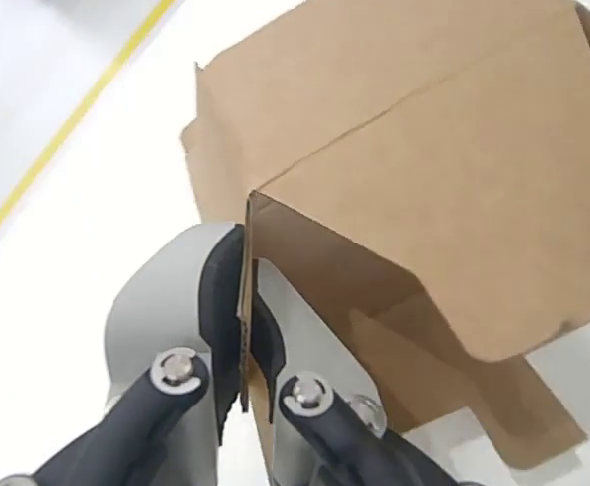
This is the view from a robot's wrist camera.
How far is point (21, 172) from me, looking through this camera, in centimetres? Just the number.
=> 184.8
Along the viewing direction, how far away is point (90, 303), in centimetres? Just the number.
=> 27.9
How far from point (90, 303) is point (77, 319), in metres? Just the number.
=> 0.013
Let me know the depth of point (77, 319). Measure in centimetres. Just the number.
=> 27.9
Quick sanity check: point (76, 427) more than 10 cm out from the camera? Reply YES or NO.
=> YES
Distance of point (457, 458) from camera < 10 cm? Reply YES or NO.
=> NO
